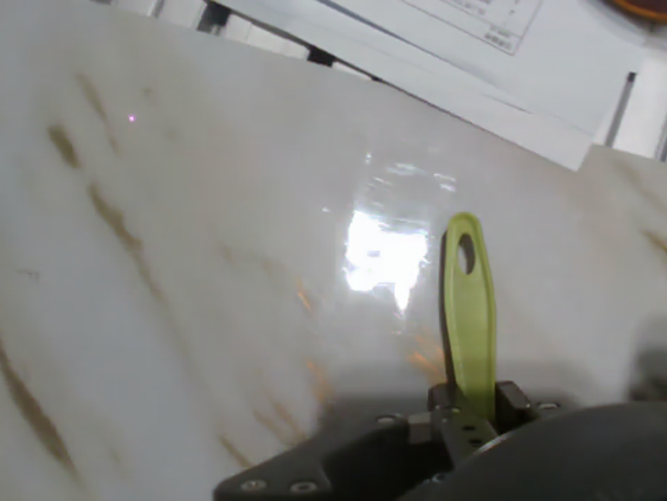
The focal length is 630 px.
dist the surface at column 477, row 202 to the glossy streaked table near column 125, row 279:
13.3 cm
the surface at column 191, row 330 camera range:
23.3 cm
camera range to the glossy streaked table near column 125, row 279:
23.7 cm
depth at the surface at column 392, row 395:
22.5 cm
